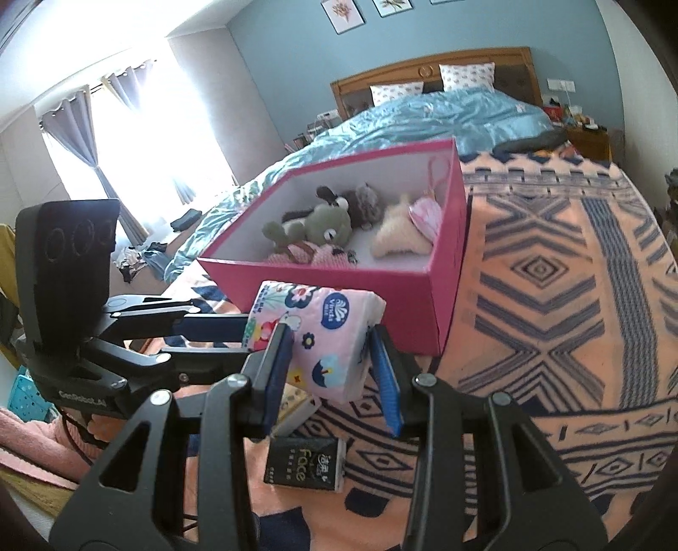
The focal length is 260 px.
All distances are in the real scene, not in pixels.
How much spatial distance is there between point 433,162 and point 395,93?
5.820ft

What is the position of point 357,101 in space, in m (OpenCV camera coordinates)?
(0.250, -1.454, 1.965)

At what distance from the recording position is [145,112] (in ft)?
5.590

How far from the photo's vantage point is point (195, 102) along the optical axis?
1964 mm

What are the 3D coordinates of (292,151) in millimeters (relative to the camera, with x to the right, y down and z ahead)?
(-422, -1322, 2796)

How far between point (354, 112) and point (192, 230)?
1.805 metres

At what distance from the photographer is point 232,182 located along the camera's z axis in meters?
2.470

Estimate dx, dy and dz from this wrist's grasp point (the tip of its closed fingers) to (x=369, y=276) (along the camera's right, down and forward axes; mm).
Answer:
(25, -30, 38)

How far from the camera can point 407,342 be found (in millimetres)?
207

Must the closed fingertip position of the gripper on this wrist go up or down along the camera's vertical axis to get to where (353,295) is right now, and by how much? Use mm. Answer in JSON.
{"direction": "up", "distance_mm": 23}

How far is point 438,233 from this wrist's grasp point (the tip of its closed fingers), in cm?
9.7

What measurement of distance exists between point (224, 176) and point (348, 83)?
153.8 centimetres

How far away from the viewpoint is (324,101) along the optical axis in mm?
2208

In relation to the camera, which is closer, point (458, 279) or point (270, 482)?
point (270, 482)

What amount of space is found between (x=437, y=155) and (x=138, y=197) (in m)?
2.539

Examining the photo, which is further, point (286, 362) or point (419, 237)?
point (419, 237)

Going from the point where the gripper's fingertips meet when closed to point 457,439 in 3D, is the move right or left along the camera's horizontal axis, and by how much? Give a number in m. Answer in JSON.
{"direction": "right", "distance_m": 0.032}

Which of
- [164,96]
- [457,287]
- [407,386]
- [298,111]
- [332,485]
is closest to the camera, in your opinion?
[407,386]

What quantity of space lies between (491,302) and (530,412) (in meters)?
0.115

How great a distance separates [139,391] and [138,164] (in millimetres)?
2629

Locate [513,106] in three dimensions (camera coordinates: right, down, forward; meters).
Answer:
(1.054, -0.914, 0.993)

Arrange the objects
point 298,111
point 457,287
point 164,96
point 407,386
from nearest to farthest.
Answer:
point 407,386 < point 457,287 < point 164,96 < point 298,111

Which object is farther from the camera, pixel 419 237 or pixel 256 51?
pixel 256 51

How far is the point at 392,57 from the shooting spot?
1584mm

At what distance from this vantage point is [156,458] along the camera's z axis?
41 mm

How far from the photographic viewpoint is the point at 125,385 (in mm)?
77

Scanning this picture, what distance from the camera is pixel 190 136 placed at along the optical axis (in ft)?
6.886
